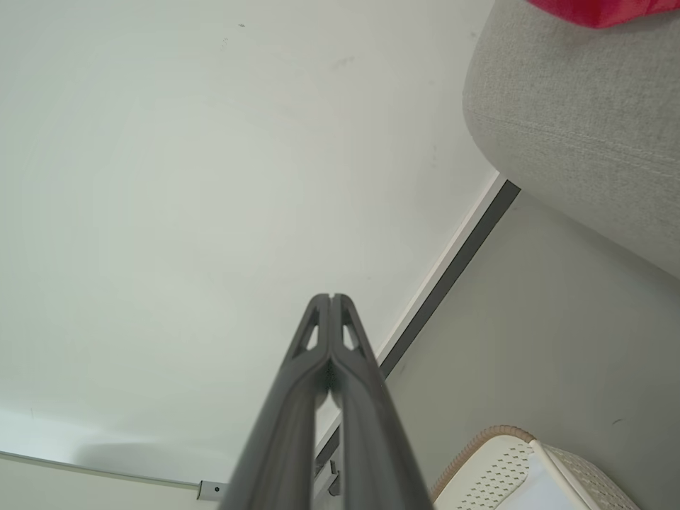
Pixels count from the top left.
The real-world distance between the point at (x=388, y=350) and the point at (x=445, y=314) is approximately 166 mm.
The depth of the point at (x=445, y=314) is 812 mm.
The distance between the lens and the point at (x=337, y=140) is 629 mm.
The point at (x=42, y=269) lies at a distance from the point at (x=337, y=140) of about 640 mm.
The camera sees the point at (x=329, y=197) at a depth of 672 mm.
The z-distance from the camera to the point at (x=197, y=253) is 692 mm.
